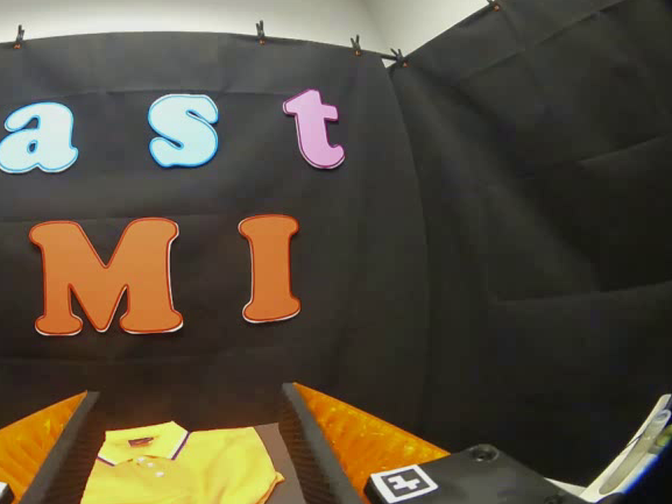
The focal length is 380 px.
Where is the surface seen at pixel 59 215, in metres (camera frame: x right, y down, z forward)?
(-0.711, -0.110, 0.804)

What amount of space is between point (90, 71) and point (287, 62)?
0.706 meters

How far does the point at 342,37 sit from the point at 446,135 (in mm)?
971

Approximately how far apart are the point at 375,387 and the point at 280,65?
1.303 metres

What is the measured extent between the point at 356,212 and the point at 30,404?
45.97 inches

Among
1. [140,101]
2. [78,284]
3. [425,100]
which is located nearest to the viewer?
[78,284]

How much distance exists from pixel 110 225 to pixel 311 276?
1.958 ft

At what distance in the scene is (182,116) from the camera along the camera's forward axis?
1.031m

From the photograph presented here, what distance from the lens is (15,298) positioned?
70.6 cm

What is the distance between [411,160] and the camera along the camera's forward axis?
1376mm

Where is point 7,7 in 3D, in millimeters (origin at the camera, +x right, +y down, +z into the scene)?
(-1353, -1372, 910)

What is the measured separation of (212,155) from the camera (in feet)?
3.450

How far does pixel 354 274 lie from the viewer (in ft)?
3.941

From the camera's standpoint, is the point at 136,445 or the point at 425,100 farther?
the point at 425,100

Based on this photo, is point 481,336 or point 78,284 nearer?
point 78,284

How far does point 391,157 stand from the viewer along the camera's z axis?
133.6 centimetres

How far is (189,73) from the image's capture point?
1.075 metres

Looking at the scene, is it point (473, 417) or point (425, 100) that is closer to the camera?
point (473, 417)

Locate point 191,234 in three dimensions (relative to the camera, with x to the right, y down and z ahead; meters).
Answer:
(-0.385, -0.054, 0.972)

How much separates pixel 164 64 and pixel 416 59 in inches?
37.83

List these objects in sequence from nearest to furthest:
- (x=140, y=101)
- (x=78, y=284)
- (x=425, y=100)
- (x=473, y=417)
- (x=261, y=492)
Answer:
(x=261, y=492)
(x=78, y=284)
(x=140, y=101)
(x=473, y=417)
(x=425, y=100)

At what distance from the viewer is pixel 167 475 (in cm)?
39.9

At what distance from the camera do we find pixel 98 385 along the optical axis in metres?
0.779
